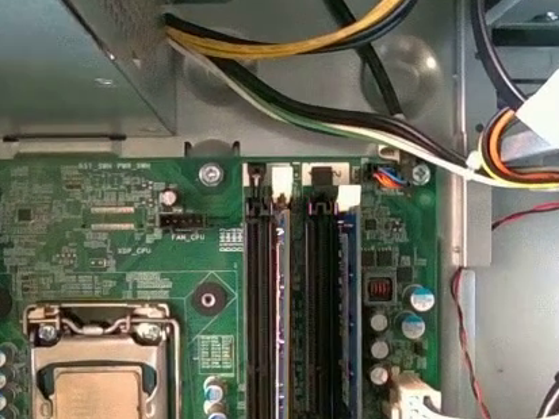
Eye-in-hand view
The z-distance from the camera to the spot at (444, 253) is 20.0 centimetres.
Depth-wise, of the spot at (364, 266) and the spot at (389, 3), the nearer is the spot at (389, 3).
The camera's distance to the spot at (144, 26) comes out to 13.6 centimetres.
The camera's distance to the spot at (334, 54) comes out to 20.2 centimetres.
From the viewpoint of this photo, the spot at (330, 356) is 17.7 centimetres away.
